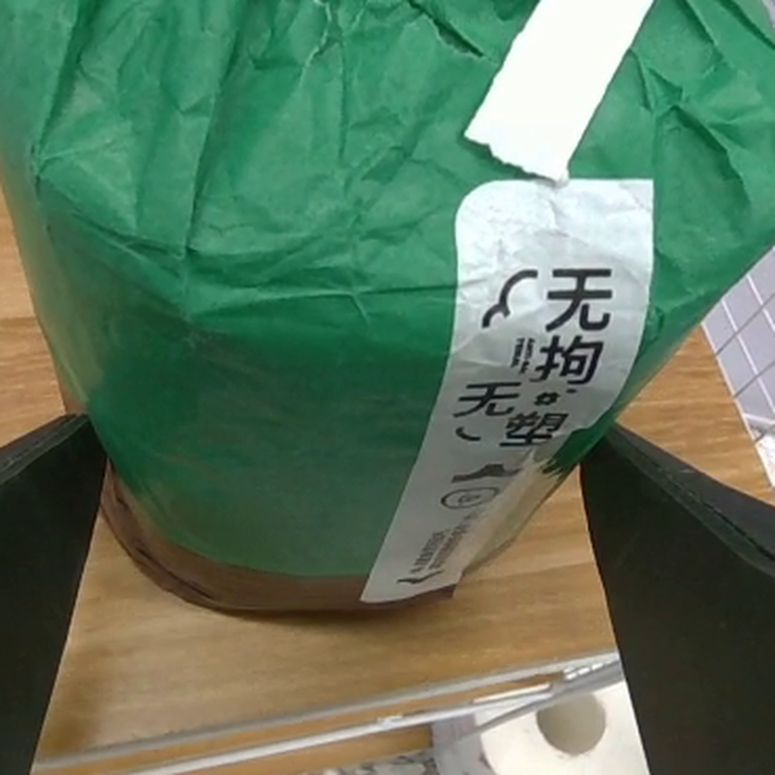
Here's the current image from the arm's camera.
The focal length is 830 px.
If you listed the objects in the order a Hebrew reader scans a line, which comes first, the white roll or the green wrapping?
the white roll
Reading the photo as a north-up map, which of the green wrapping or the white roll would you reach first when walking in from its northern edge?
the green wrapping
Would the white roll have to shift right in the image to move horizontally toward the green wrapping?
no
